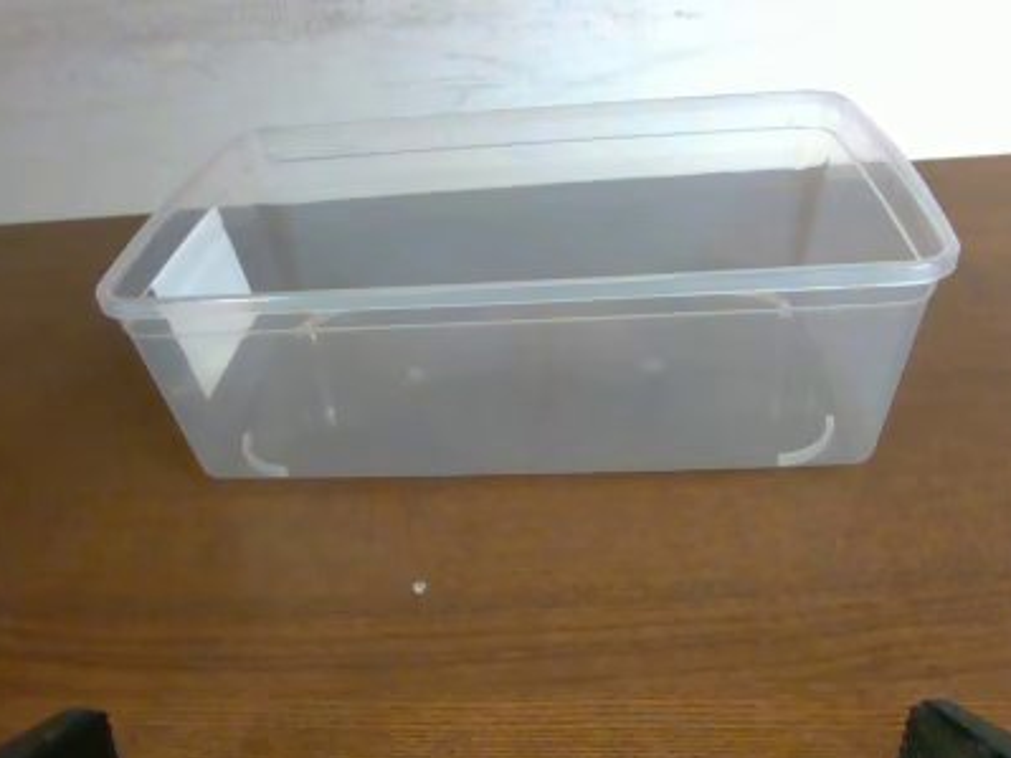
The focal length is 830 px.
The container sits 0.29 m from the camera.
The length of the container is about 0.30 m.
